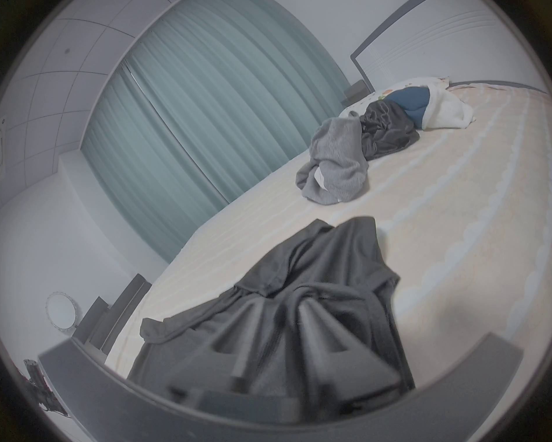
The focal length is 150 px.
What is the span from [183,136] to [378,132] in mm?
1661

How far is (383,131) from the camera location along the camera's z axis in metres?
0.248

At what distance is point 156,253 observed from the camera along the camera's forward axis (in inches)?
79.33

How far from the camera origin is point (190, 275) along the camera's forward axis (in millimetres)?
429

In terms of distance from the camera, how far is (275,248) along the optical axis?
21.5 centimetres

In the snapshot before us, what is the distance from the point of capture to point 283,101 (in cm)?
112.0

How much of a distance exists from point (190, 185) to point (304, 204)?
5.177ft

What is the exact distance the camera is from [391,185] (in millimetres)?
191

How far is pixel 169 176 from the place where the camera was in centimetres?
144.6

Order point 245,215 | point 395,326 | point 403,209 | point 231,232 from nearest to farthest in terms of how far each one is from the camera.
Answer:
1. point 395,326
2. point 403,209
3. point 231,232
4. point 245,215

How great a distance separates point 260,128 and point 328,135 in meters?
1.203

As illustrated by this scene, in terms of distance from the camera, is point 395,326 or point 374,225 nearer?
point 395,326

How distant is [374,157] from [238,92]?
140.1cm

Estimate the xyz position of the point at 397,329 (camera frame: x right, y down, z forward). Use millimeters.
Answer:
(80, 71, 68)

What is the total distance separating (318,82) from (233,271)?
1665 millimetres

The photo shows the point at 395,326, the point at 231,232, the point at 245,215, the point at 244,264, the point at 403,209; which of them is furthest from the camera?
the point at 245,215

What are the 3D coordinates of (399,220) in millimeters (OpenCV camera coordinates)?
(139, 0, 140)

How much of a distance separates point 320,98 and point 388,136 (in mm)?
1343

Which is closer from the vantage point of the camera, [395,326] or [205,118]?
[395,326]

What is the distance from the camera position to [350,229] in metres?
0.133

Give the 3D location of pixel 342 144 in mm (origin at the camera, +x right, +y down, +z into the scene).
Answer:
(120, -139, 242)

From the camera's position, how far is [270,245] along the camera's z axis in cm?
27.8

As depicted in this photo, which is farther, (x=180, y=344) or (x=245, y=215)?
(x=245, y=215)
